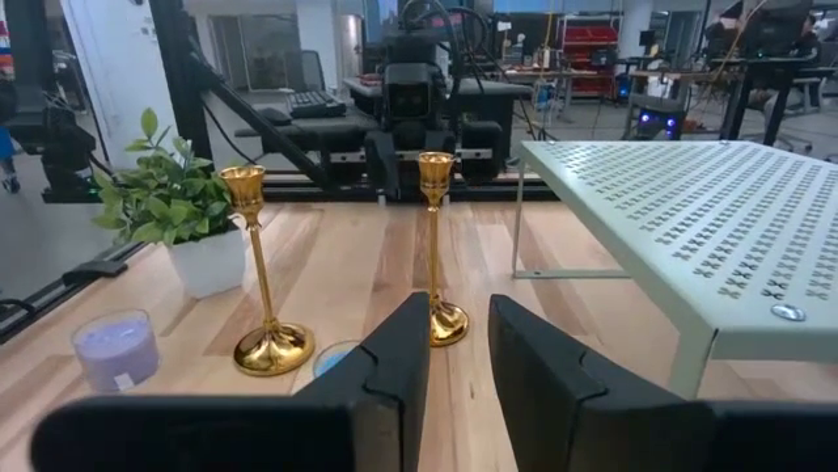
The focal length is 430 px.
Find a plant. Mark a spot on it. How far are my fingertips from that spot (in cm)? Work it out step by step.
Where the fingertips would meet: at (460, 311), depth ≈ 10.9 cm
Plant: at (166, 197), depth ≈ 39.3 cm
Ahead = object depth - fingertip depth = 39.3 - 10.9 = 28.4 cm
Right of the fingertips ≈ -24.4 cm
Down from the fingertips ≈ -5.7 cm
Total distance = √(ahead² + right² + down²) = √(28.4² + (-24.4)² + (-5.7)²) = 37.9 cm
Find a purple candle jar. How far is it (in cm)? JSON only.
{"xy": [114, 342], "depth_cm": 32.7}
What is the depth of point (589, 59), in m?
3.699
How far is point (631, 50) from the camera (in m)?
3.651
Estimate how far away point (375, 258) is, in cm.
53.6
